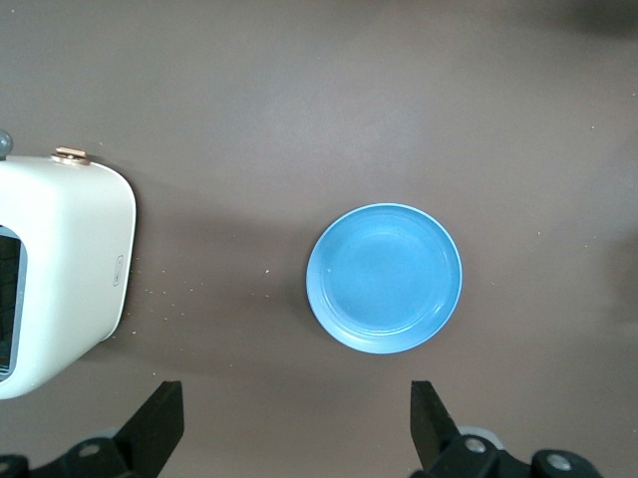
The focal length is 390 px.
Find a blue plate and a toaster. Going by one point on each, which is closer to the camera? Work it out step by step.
Blue plate: at (384, 276), depth ≈ 51.1 cm
Toaster: at (67, 206), depth ≈ 34.4 cm
Comparison: 34.4 < 51.1
Closer: toaster
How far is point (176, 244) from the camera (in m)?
0.498
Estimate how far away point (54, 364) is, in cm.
37.5
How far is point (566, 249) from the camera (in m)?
0.520
